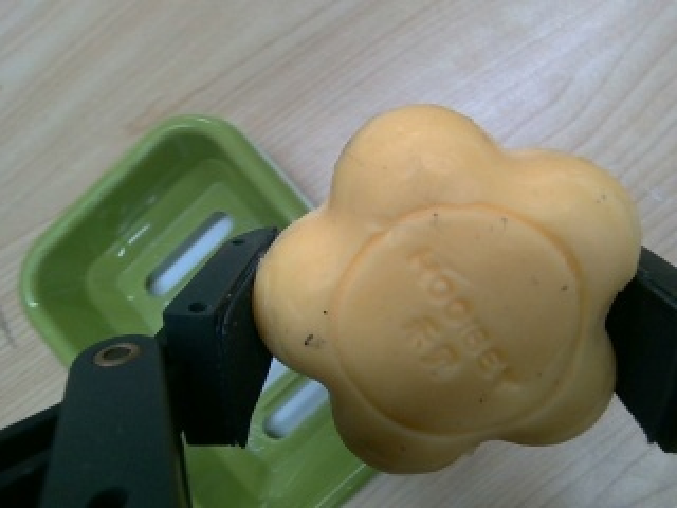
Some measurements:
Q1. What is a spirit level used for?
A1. A spirit level is used to check whether a surface is perfectly horizontal or vertical.

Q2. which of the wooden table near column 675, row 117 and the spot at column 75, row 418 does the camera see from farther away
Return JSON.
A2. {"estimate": "wooden table near column 675, row 117"}

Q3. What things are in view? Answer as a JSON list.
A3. ["orange flower-shaped soap", "green soap dish", "black gripper", "wooden surface"]

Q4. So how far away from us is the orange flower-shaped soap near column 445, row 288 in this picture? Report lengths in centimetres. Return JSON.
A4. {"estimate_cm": 6.0}

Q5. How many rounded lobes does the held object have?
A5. Five lobes

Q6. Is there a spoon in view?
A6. No, there is no spoon in view.

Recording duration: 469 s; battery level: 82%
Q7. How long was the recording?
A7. 469 s

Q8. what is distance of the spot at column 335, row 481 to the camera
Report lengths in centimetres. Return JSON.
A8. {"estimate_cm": 14.4}

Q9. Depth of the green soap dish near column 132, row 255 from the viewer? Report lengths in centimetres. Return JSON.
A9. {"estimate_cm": 18.2}

